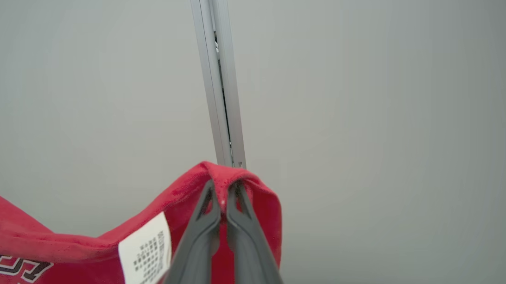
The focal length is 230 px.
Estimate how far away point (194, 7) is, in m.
0.494
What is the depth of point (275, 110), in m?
0.515
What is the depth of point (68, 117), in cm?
62.8
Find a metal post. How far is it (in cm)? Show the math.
Pixel: (216, 72)
Endpoints: (203, 75), (235, 71)
Size in pixels = sqrt((235 - 203)^2 + (75 - 71)^2) = 32 px
Actual size: about 7.4 cm
Distance = focal length * actual size / size in pixels = 230 * 7.4 / 32 = 53.2 cm
